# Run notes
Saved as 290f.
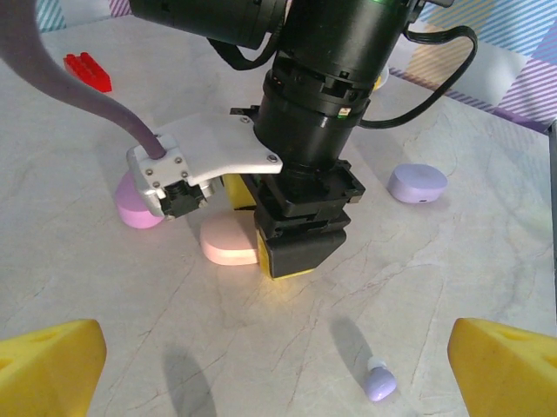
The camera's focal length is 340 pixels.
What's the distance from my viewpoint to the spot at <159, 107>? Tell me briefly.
Around 16.0 inches.

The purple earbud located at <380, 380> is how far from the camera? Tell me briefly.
Its depth is about 8.3 inches.

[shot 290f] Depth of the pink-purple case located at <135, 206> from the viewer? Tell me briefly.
It's roughly 10.3 inches from the lens.

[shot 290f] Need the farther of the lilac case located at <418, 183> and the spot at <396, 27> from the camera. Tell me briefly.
The lilac case located at <418, 183>, it's more distant.

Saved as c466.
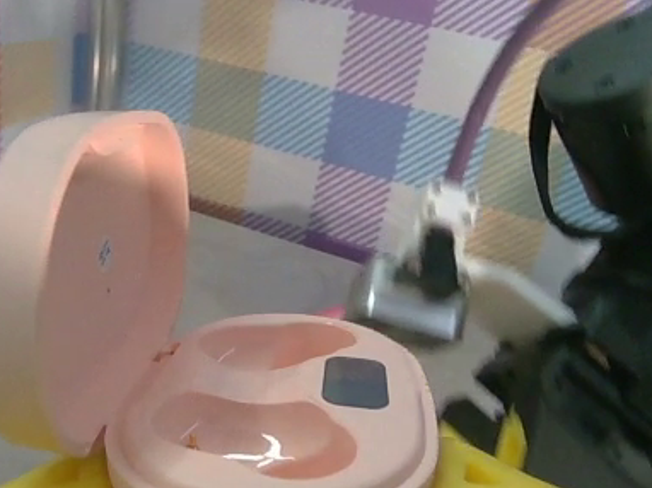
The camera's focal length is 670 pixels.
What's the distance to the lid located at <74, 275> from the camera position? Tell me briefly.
3.0 inches, roughly.

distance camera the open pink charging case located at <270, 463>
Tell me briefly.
Maybe 2.8 inches.

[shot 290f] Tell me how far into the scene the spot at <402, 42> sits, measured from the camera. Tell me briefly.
Maybe 24.9 inches.

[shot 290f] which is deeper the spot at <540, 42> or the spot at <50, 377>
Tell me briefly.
The spot at <540, 42>.

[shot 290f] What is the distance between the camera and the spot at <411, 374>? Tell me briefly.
Close to 9.0 inches.

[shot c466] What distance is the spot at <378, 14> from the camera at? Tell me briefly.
It's 28.6 inches away.

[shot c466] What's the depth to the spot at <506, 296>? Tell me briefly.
It's about 10.0 inches away.

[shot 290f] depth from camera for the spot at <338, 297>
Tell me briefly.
About 10.3 inches.

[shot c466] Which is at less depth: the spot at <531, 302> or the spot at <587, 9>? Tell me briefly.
The spot at <531, 302>, I think.

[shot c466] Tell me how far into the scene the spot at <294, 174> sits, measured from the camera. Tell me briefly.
32.2 inches or so.

